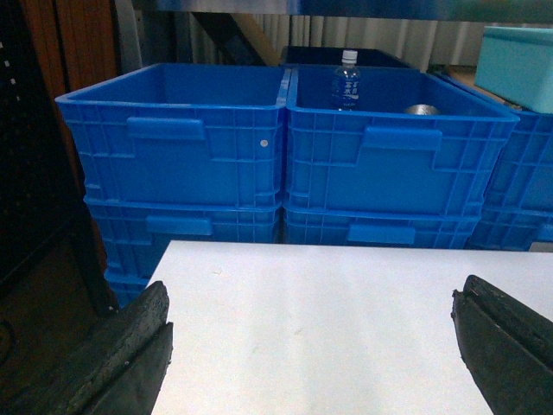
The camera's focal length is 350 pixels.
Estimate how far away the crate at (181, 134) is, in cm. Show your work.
Actual size ≈ 29.8 cm
Edge pixels: (70, 130), (282, 138)
Size in pixels = √((282 − 70)² + (138 − 130)²) = 212 px
Depth = focal length × actual size ÷ size in pixels = 350 × 29.8 ÷ 212 = 49.2 cm
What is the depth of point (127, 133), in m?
0.48
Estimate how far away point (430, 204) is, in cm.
53.8
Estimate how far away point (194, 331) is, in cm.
40.4
